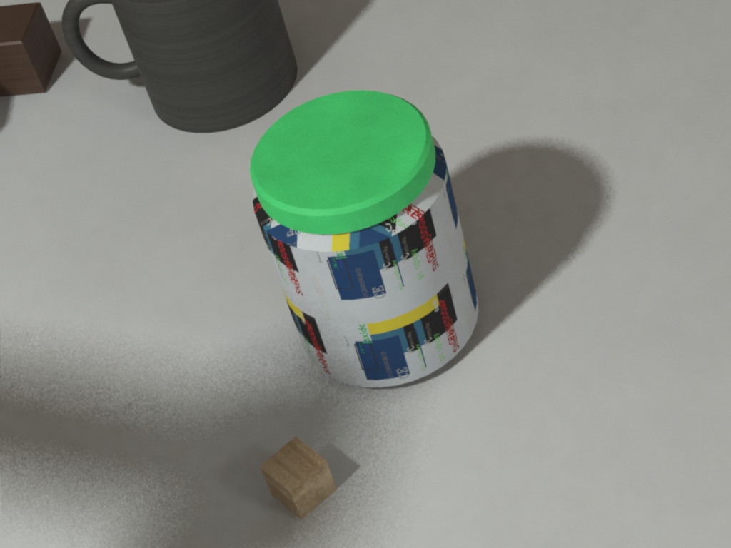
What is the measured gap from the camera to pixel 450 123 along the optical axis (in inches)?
33.49

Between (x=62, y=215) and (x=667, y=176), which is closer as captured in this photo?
(x=667, y=176)

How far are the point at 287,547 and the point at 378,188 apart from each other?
0.164m

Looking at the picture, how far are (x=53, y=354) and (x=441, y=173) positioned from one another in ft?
0.796

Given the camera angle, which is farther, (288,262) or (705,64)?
(705,64)

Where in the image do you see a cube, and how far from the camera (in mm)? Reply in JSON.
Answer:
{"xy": [298, 477], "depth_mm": 672}

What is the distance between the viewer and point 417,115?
2.215 feet

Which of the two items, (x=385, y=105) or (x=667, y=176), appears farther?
(x=667, y=176)

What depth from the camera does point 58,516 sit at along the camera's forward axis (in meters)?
0.714

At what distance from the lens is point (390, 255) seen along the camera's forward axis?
661mm

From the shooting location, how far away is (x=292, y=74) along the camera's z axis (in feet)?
2.961

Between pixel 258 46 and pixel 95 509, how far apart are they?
0.954ft

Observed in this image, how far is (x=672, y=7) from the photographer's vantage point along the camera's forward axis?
2.891ft

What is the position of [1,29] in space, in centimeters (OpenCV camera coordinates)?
(-22.3, -15.0, 93.7)

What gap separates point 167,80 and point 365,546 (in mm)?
325

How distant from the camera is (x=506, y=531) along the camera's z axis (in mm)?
656

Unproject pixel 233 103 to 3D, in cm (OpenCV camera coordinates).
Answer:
(-7.6, -9.8, 87.7)

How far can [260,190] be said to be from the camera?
0.664 meters
